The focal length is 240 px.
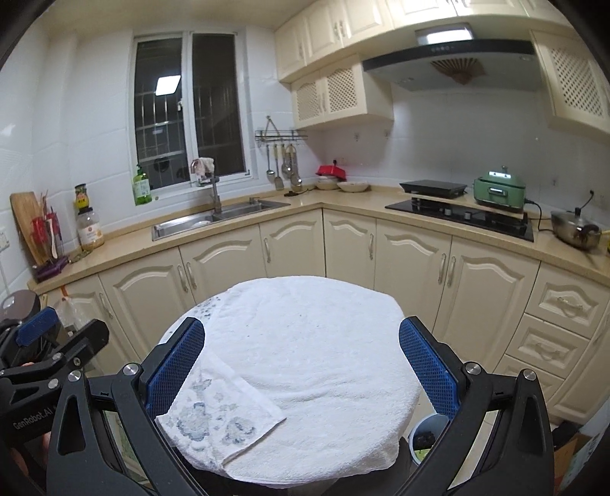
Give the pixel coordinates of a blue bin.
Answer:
(427, 433)

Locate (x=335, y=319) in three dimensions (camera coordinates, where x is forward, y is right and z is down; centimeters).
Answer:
(50.5, 8.2, 15.6)

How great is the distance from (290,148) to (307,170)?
0.244 metres

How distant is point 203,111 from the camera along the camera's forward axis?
4.687 feet

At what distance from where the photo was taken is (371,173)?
1678 mm

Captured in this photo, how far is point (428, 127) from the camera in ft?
3.905

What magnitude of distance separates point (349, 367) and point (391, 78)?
1422mm

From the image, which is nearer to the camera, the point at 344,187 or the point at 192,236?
the point at 192,236

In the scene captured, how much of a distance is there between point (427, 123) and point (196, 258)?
1560mm

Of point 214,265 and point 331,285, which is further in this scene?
point 214,265

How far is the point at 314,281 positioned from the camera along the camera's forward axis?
0.670 meters

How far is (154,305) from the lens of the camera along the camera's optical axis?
948mm

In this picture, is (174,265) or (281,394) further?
(174,265)

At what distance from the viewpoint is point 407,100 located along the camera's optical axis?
4.002ft

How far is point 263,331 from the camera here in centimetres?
48.8

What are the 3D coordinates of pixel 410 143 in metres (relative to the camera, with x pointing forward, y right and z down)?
(1.337, 0.748, -0.713)

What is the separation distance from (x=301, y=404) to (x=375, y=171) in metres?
1.671

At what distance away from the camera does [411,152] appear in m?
1.357

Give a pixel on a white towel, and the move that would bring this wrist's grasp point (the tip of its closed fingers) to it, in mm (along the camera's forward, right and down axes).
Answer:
(312, 343), offset (315, 27, 150)
